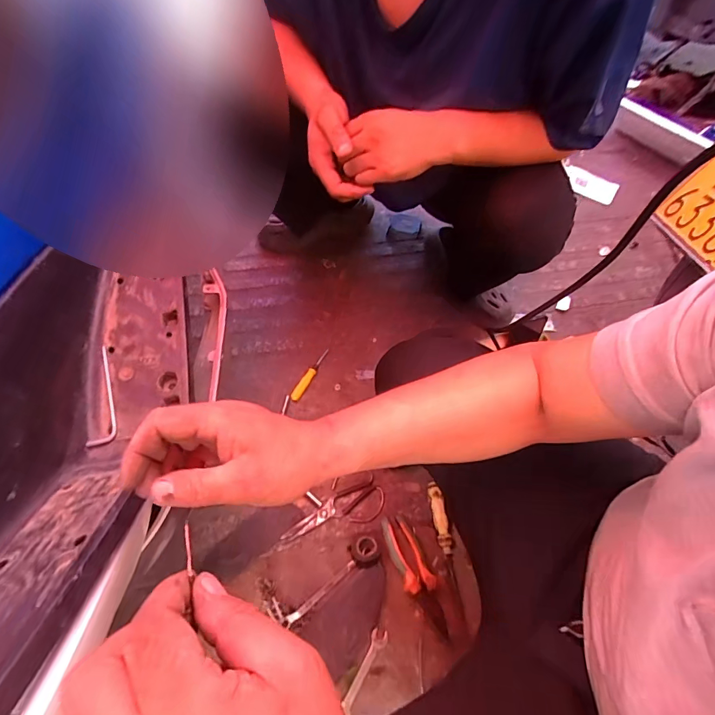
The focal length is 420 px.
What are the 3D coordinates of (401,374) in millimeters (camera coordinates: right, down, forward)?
(65, 25, 615)

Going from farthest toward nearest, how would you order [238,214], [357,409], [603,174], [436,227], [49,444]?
[603,174] > [436,227] > [238,214] > [49,444] > [357,409]

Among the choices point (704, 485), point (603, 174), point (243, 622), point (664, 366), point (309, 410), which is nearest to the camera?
point (243, 622)

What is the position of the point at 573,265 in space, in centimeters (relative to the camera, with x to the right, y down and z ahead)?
(63.3, -27.0, 121.9)

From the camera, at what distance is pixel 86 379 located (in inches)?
20.00

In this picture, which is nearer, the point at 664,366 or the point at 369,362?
the point at 664,366

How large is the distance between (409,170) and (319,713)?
53.9 centimetres

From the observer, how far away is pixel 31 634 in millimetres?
215

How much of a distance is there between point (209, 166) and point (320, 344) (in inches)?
17.85

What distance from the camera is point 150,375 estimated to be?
1.678 feet

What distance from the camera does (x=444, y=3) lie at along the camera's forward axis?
455 mm

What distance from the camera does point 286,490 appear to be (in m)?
0.298

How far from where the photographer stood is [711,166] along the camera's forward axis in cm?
71.6

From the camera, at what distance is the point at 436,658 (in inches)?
26.90

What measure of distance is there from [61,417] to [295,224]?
74.7 cm

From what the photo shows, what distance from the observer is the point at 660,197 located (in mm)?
241

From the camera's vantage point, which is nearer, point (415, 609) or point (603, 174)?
point (415, 609)

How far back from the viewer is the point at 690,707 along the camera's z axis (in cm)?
23.0

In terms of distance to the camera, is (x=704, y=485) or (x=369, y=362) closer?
(x=704, y=485)

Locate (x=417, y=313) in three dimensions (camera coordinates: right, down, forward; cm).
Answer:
(15.0, -10.8, 103.3)

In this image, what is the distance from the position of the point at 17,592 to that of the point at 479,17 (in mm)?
651

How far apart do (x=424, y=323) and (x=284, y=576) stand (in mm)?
620

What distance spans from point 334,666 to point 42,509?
537mm
